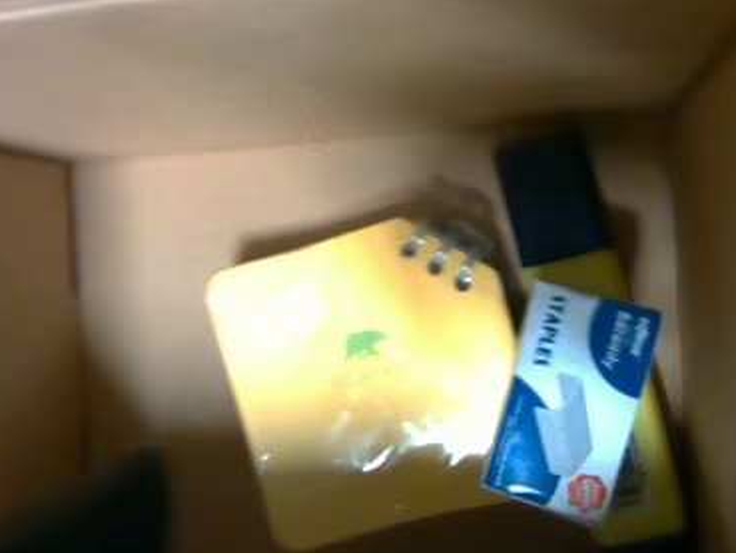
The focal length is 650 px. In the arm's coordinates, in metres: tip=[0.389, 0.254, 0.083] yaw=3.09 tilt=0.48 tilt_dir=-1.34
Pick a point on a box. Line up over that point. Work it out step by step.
Box: pixel (589, 336)
Going straight down, the gripper lands at: (494, 400)
Offset right in the picture ~ 0.023 m
Offset up in the picture ~ 0.018 m
Picture right, in the arm's axes = (cos(yaw), sin(yaw)) = (cos(3.09), sin(3.09)) = (-0.999, 0.052)
Picture up, in the arm's axes = (-sin(yaw), cos(yaw)) = (-0.052, -0.999)
Move = offset right * picture right + offset up * picture up = 0.023 * (-0.999, 0.052) + 0.018 * (-0.052, -0.999) = (-0.024, -0.017) m
Target = tip + move = (0.389, 0.254) + (-0.024, -0.017) = (0.365, 0.237) m
Distance to move = sqrt((-0.024)**2 + (-0.017)**2) = 0.029 m
Lined up already (within 0.02 m)? 0.029 >= 0.02, so no
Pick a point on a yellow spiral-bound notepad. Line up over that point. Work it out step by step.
Yellow spiral-bound notepad: pixel (364, 322)
Going straight down, the gripper lands at: (494, 400)
Offset right in the picture ~ -0.036 m
Offset up in the picture ~ 0.019 m
Picture right, in the arm's axes = (cos(yaw), sin(yaw)) = (cos(3.09), sin(3.09)) = (-0.999, 0.052)
Picture up, in the arm's axes = (-sin(yaw), cos(yaw)) = (-0.052, -0.999)
Move = offset right * picture right + offset up * picture up = -0.036 * (-0.999, 0.052) + 0.019 * (-0.052, -0.999) = (0.035, -0.021) m
Target = tip + move = (0.389, 0.254) + (0.035, -0.021) = (0.424, 0.233) m
Distance to move = sqrt(0.035**2 + (-0.021)**2) = 0.041 m
Lined up already (within 0.02 m)? 0.041 >= 0.02, so no
